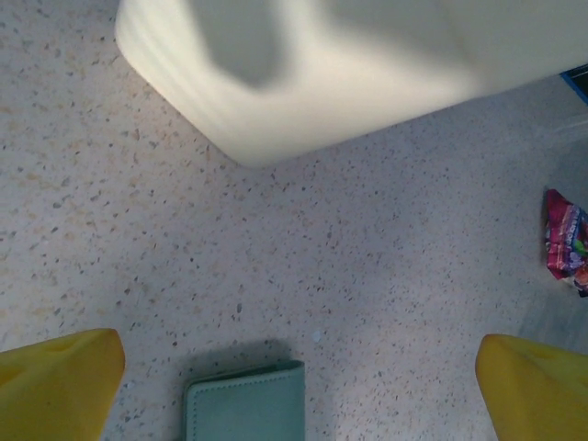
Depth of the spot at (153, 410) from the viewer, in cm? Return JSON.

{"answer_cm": 18.2}

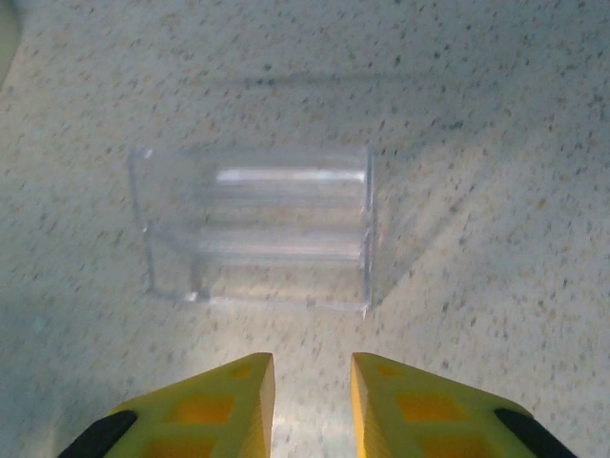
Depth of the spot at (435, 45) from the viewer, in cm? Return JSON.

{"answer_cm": 19.6}

